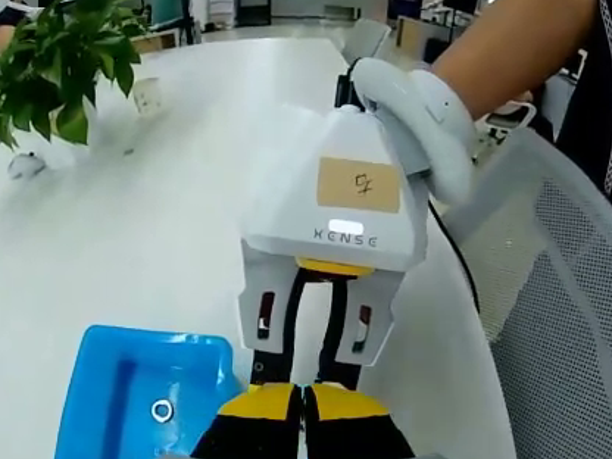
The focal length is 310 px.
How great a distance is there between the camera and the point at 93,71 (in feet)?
1.27

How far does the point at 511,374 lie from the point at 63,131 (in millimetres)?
678

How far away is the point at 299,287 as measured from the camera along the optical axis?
0.16 m

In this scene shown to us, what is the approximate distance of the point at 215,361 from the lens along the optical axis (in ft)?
0.67

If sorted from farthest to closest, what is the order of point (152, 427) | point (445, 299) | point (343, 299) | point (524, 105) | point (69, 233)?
1. point (524, 105)
2. point (69, 233)
3. point (445, 299)
4. point (152, 427)
5. point (343, 299)

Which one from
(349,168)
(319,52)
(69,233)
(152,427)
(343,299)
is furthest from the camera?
(319,52)

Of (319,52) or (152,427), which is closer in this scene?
(152,427)

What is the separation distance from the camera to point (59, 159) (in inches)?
17.73

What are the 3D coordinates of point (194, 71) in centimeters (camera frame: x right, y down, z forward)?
(-36.4, -52.9, 88.7)

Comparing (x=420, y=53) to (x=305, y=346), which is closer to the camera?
(x=305, y=346)

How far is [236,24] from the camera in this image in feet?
17.34

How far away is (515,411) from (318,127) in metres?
0.33

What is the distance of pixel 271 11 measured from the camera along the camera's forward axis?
5110 mm

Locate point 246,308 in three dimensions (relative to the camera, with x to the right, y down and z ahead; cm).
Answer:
(-3.2, 4.2, 16.0)

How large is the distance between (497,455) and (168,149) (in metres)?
0.60

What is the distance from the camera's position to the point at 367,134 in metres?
0.10

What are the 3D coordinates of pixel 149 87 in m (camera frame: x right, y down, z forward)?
(-0.332, -0.308, 0.554)

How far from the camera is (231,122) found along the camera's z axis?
1.827ft

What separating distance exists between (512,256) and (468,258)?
0.06m

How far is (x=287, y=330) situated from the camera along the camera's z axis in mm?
163

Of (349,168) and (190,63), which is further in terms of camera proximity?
(190,63)

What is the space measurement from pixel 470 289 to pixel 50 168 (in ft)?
2.42

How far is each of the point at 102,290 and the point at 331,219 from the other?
29.9 centimetres
